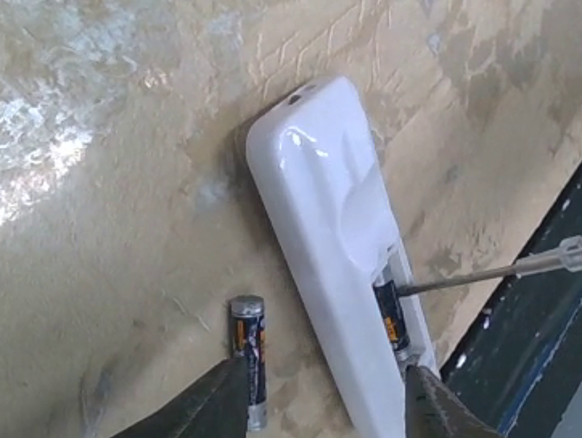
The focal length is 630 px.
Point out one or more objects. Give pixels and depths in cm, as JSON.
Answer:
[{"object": "beige marbled table", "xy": [76, 73], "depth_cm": 15.7}, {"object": "black rail", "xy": [542, 347], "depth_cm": 32.4}]

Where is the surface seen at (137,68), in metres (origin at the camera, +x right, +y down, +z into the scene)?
(-0.038, -0.038, 0.166)

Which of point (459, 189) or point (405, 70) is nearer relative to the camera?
point (405, 70)

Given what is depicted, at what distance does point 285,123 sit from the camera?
17.8 centimetres

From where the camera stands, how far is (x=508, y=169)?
290mm

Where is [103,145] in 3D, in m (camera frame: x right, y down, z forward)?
(-0.046, -0.018, 0.163)

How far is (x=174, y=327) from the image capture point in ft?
0.595

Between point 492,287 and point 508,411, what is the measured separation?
0.069m

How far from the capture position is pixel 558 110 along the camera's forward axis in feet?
1.037

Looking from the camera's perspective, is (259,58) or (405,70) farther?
(405,70)

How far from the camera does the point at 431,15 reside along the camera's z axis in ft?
0.786

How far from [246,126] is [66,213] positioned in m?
0.058

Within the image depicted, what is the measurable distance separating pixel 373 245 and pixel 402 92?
65 mm

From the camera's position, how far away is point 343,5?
21.0 cm

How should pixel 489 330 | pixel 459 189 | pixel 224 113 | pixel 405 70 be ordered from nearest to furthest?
pixel 224 113 → pixel 405 70 → pixel 459 189 → pixel 489 330

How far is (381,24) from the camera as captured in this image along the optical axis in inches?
8.75

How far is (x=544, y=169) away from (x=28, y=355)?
0.256 meters

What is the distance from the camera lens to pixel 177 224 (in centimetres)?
17.9
